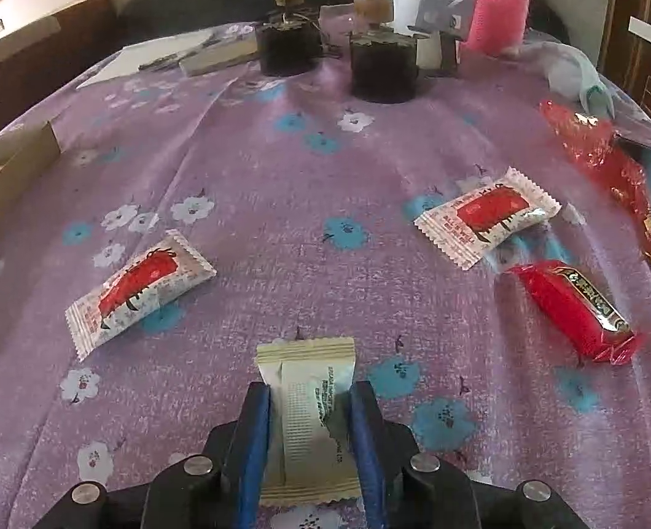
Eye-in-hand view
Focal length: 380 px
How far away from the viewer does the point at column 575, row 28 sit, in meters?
roughly 1.068 m
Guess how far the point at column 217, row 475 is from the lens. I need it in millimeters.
roughly 70 mm
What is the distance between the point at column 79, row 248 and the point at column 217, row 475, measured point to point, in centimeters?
roughly 18.0 cm
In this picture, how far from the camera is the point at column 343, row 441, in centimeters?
roughly 10.7 cm
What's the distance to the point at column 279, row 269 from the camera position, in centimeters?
roughly 17.0 cm
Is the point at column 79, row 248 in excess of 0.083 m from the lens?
yes
